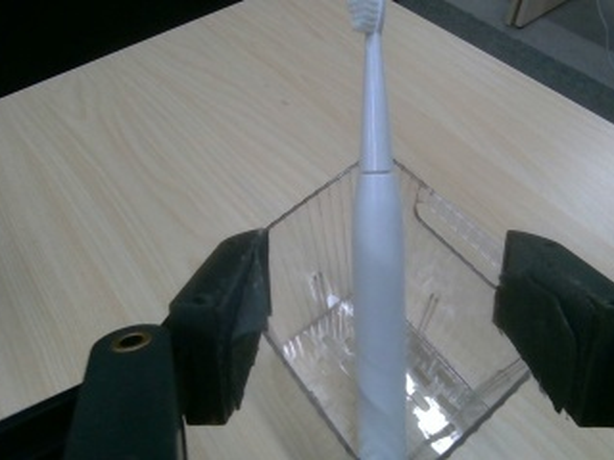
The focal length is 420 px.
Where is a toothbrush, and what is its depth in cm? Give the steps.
Location: (378, 313)
Opposite edges: (353, 230), (401, 229)
Apparent span = √((401 − 353)² + (230 − 229)²) = 48 px
Real span ≈ 2.0 cm
Distance from the camera = focal length × real span / apparent span = 420 × 2.0 / 48 = 17.5 cm
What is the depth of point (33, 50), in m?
0.465
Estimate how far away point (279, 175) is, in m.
0.338
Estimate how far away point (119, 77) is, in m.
0.414
